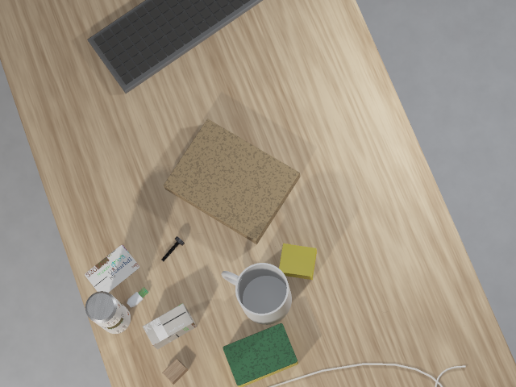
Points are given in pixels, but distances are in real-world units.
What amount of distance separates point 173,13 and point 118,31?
109 millimetres

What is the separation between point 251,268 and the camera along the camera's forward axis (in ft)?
6.590

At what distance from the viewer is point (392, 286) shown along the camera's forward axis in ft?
6.786

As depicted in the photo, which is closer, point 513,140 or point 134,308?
point 134,308

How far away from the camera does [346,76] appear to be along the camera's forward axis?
7.137 ft

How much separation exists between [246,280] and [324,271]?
141mm

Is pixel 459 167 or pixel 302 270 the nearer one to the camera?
pixel 302 270

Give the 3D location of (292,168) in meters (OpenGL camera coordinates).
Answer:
(0.061, 0.044, -2.108)

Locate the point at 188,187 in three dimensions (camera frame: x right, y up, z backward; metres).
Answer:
(-0.124, 0.011, -2.115)

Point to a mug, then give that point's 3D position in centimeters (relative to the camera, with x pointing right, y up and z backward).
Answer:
(262, 293), at (0.8, -17.4, -208.0)

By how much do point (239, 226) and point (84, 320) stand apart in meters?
0.813

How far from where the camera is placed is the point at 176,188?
211.6cm

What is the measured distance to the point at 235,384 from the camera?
6.713ft

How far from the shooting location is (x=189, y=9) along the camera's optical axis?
7.272ft

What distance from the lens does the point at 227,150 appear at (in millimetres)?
2127

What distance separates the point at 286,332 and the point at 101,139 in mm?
494

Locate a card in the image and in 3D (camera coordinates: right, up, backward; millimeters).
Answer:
(112, 270), at (-259, -137, -2116)

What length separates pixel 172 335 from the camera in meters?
2.039

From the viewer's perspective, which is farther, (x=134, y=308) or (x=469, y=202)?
(x=469, y=202)
